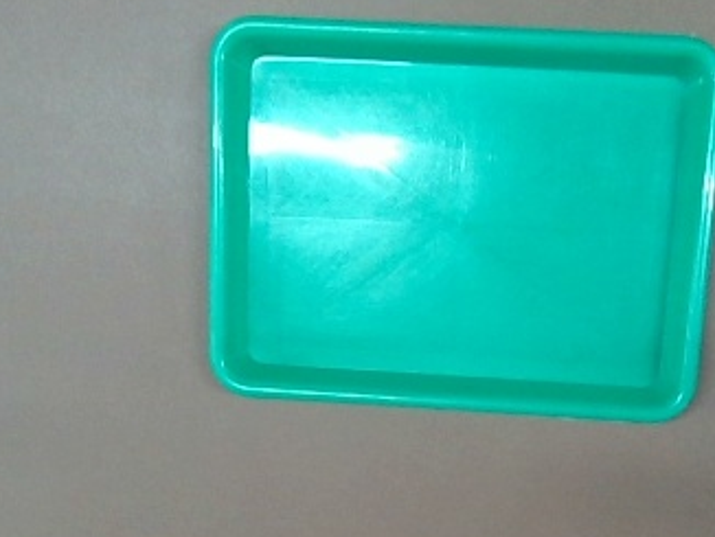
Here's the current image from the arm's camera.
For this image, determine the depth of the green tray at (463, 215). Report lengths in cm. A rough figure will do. The green tray at (463, 215) sits about 59 cm away.
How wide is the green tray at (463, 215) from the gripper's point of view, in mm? Best guess: 334 mm.
